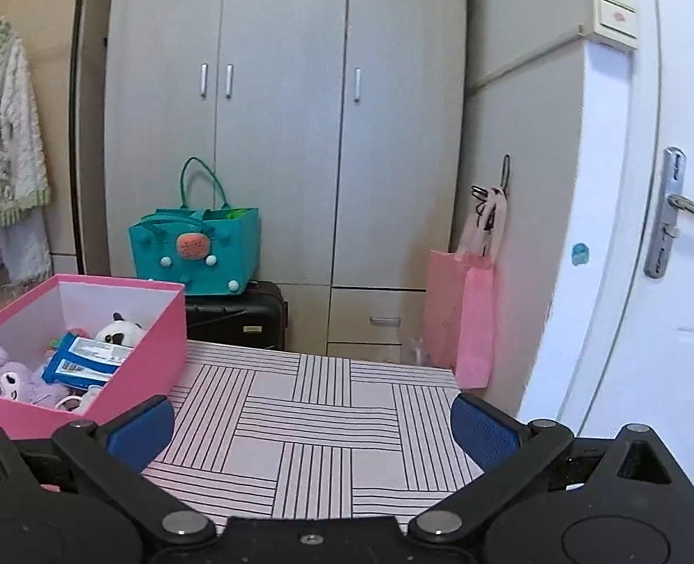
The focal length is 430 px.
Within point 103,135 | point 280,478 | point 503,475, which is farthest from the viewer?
point 103,135

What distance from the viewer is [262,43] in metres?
1.048

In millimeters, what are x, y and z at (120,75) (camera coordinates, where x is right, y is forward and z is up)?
(-646, 1028, 617)

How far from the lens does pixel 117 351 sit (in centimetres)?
43.9

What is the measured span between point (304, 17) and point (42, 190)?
961 mm

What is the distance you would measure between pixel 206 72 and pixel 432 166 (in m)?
0.697

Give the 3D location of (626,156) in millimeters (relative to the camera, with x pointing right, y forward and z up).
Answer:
(445, 556, 201)

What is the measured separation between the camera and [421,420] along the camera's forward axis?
0.494m

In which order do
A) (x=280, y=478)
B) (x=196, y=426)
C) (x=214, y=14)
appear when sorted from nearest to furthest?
(x=280, y=478) < (x=196, y=426) < (x=214, y=14)

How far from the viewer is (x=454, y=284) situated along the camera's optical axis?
1.001 meters

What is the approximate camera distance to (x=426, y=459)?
1.400 ft

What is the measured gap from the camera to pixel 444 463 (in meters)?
0.421

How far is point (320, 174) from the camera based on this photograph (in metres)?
1.187

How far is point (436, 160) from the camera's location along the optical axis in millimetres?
1201

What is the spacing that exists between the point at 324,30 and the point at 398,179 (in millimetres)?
479

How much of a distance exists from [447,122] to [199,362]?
0.968 m

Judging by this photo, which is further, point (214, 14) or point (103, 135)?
point (103, 135)

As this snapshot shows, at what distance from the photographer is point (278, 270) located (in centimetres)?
126.7

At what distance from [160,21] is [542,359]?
127.3 cm

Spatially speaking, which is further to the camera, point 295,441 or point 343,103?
point 343,103

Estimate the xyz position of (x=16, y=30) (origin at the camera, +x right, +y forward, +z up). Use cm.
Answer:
(-111.1, 96.4, 90.5)

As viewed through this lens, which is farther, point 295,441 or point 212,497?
point 295,441

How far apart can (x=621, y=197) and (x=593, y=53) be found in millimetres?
229
